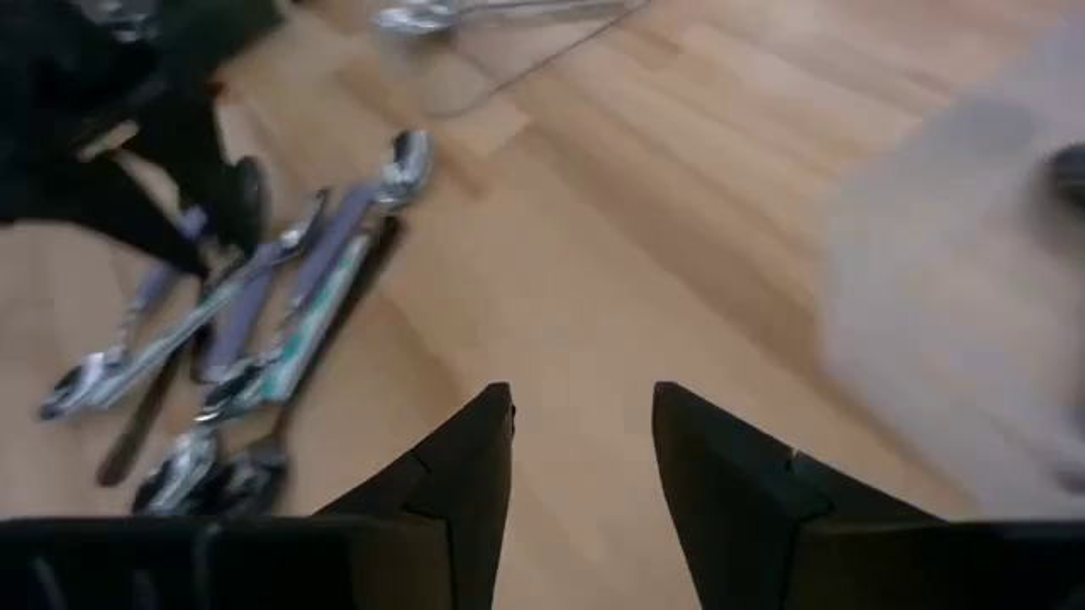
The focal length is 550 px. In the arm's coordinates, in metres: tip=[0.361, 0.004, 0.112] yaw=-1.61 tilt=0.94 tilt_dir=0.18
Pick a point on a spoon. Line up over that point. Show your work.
Spoon: at (61, 404)
Where the gripper would land: (657, 518)
Error right in the image ≈ -0.322 m
Error up in the image ≈ 0.070 m
Image right, in the arm's axes = (cos(yaw), sin(yaw)) = (cos(-1.61), sin(-1.61)) = (-0.039, -0.999)
Image up, in the arm's axes = (-sin(yaw), cos(yaw)) = (0.999, -0.039)
Move = error right · image right + error up · image up = -0.322 · (-0.039, -0.999) + 0.070 · (0.999, -0.039) = (0.082, 0.319) m
Target = tip + move = (0.361, 0.004) + (0.082, 0.319) = (0.443, 0.323) m
Length of the move = √(0.082² + 0.319²) = 0.329 m
Already lined up (within 0.02 m)? 0.329 ≥ 0.02, so no
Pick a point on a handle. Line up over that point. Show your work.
Handle: at (322, 260)
Where the gripper would land: (657, 518)
Error right in the image ≈ -0.174 m
Error up in the image ≈ 0.146 m
Image right, in the arm's axes = (cos(yaw), sin(yaw)) = (cos(-1.61), sin(-1.61)) = (-0.039, -0.999)
Image up, in the arm's axes = (-sin(yaw), cos(yaw)) = (0.999, -0.039)
Move = error right · image right + error up · image up = -0.174 · (-0.039, -0.999) + 0.146 · (0.999, -0.039) = (0.153, 0.168) m
Target = tip + move = (0.361, 0.004) + (0.153, 0.168) = (0.514, 0.172) m
Length of the move = √(0.153² + 0.168²) = 0.227 m
Already lined up (within 0.02 m)? 0.227 ≥ 0.02, so no
